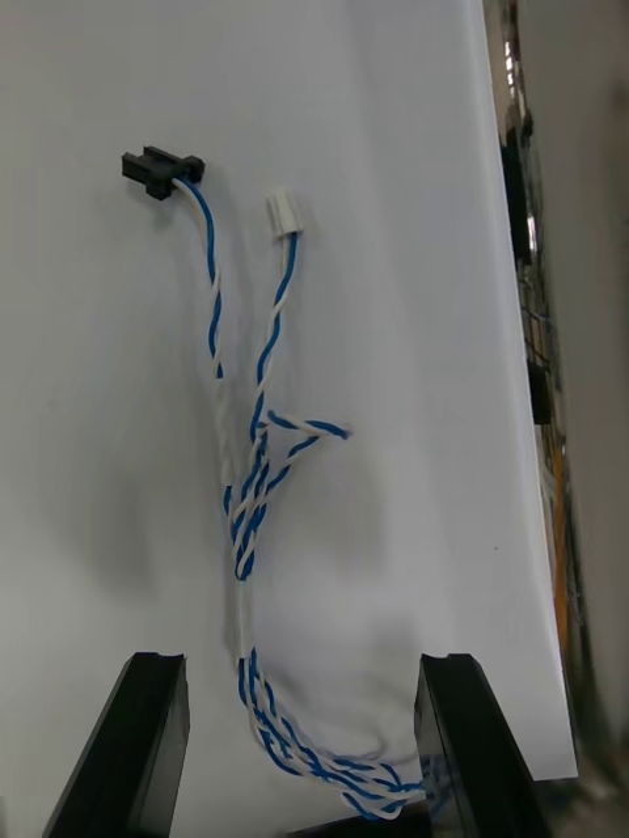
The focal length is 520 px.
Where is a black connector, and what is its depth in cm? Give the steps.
Position in the image: (161, 169)
Edge pixels: (122, 166), (198, 183)
Apparent span = √((198 - 122)² + (183 - 166)²) = 78 px
Real span ≈ 1.4 cm
Depth = focal length × real span / apparent span = 520 × 1.4 / 78 = 9.3 cm
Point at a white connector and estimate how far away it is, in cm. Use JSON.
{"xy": [282, 214], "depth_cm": 10.0}
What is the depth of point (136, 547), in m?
0.117
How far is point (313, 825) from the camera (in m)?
0.147
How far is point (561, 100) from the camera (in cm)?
9.8
